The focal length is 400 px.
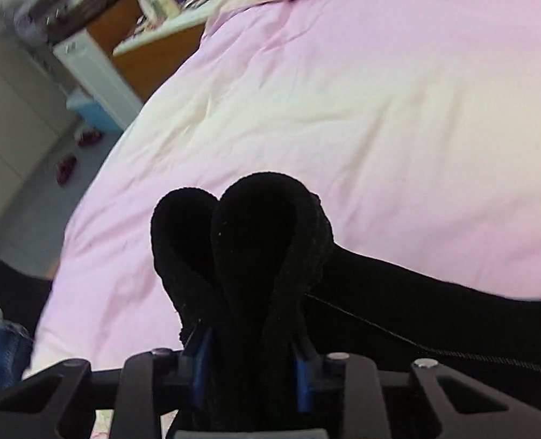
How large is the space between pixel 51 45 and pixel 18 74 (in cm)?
107.8

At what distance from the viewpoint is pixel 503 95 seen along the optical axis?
0.377m

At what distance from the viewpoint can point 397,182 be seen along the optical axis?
378mm

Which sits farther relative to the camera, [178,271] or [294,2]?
[294,2]

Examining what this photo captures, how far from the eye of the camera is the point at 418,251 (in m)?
0.329

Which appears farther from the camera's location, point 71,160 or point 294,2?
point 71,160

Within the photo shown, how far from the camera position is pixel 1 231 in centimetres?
256.9

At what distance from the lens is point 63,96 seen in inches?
111.84

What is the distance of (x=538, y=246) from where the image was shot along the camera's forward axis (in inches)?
11.24

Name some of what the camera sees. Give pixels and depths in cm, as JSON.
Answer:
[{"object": "pink bed", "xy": [444, 94], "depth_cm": 41.6}]

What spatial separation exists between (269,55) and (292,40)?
50mm

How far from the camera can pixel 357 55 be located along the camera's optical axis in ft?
1.756

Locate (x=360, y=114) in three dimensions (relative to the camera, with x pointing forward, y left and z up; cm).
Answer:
(45.8, -10.8, 12.6)

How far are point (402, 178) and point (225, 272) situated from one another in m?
0.300

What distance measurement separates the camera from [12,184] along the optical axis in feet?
8.916

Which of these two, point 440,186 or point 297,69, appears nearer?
point 440,186

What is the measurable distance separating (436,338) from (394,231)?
0.110 m

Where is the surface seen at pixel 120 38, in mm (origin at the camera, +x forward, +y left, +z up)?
(1639, 691, 855)
